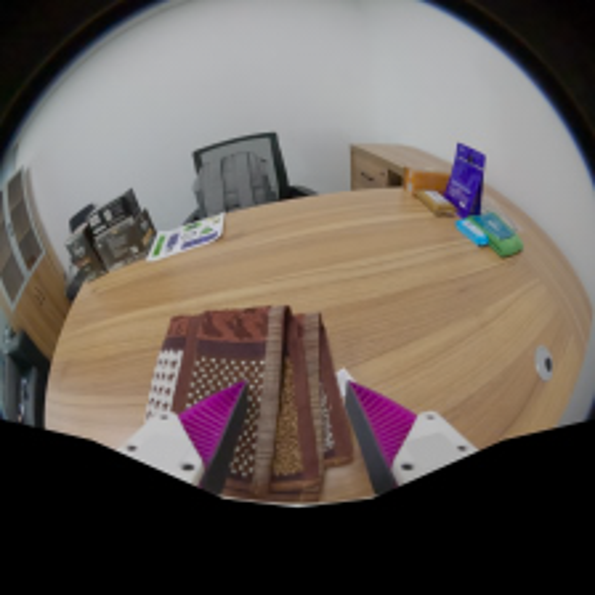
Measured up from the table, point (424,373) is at zero centimetres.
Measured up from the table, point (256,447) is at four centimetres.
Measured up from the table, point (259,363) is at five centimetres.
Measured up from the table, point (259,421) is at four centimetres.
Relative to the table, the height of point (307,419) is three centimetres.
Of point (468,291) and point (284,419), point (284,419) is higher.
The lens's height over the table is twenty-three centimetres.
